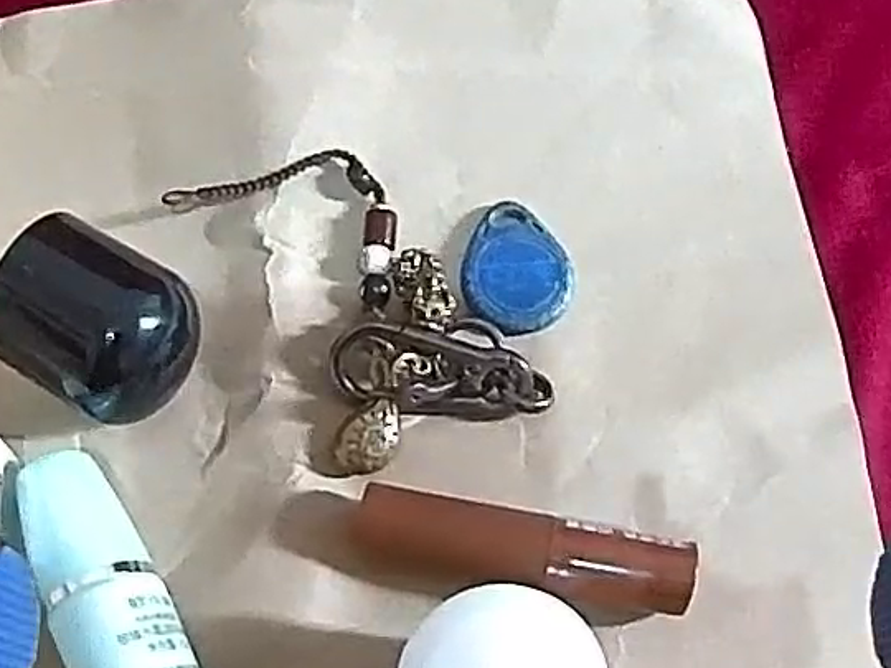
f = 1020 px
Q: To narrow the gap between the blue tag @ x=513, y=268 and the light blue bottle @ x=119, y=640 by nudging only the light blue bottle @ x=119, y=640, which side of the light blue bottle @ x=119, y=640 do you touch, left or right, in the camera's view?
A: left
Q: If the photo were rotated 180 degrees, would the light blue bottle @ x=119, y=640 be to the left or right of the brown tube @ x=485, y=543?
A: right
